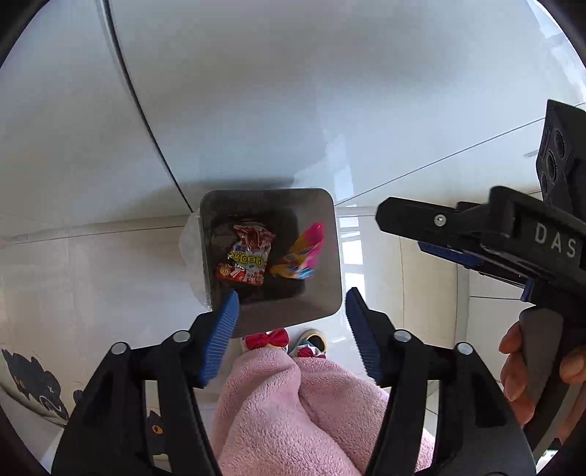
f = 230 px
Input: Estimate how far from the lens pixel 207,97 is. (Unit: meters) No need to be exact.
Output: 0.12
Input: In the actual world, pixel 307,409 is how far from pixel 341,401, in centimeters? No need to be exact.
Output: 8
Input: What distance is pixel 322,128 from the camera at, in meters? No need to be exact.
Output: 0.19
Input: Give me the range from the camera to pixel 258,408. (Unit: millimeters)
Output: 288
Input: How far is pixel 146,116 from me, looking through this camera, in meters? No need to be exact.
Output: 0.12
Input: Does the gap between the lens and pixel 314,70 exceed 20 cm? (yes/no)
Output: no
